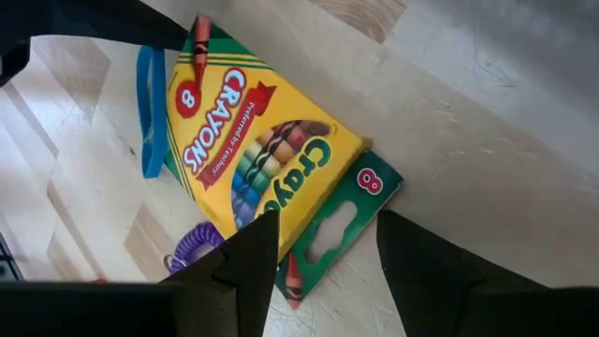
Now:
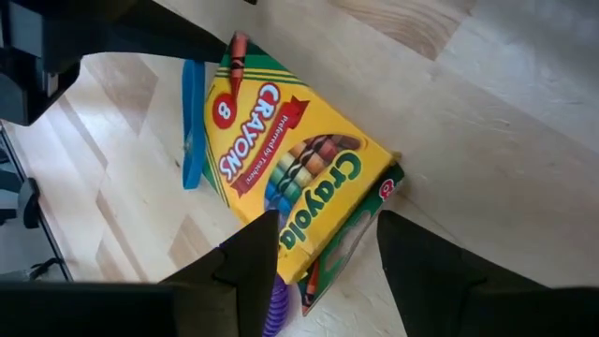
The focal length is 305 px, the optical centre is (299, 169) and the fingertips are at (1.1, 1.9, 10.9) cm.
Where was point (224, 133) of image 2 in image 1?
[188, 122]
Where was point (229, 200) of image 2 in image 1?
[195, 193]
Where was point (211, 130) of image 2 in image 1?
[174, 120]
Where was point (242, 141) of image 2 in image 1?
[207, 131]
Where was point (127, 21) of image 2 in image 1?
out of view
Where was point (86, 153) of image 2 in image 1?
[35, 141]
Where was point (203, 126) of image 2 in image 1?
[165, 116]
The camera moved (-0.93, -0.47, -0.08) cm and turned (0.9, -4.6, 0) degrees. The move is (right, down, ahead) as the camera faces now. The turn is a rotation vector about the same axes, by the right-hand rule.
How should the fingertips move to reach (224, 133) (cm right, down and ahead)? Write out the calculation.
Same point in image 1: (188, 122)
Lens distortion: small
With the camera's turn undone = (188, 122) rotated by (-0.9, 4.6, 0) degrees = (215, 128)
Disparity in x = 215 - 224 = -9 px, too small to triangulate
Depth: about 15.2 cm
Right of the camera = (x - centre x) * depth / focal length = (224 - 299) * 15.2 / 305 = -3.7 cm
Down from the camera = (y - centre y) * depth / focal length = (133 - 169) * 15.2 / 305 = -1.8 cm
From the fingertips = (right, down, depth) - fingertips = (-3.7, -1.8, 15.2) - (1.1, 1.9, 10.9) = (-4.8, -3.7, 4.3) cm
Between the fingers? no
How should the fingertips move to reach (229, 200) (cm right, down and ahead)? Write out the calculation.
Same point in image 1: (195, 193)
Lens distortion: small
With the camera's turn undone = (195, 193) rotated by (-0.9, 4.6, 0) degrees = (222, 197)
Disparity in x = 222 - 229 = -7 px, too small to triangulate
Depth: about 15.1 cm
Right of the camera = (x - centre x) * depth / focal length = (229 - 299) * 15.1 / 305 = -3.5 cm
Down from the camera = (y - centre y) * depth / focal length = (200 - 169) * 15.1 / 305 = 1.5 cm
From the fingertips = (right, down, depth) - fingertips = (-3.5, 1.5, 15.1) - (1.1, 1.9, 10.9) = (-4.6, -0.4, 4.2) cm
Between the fingers? no
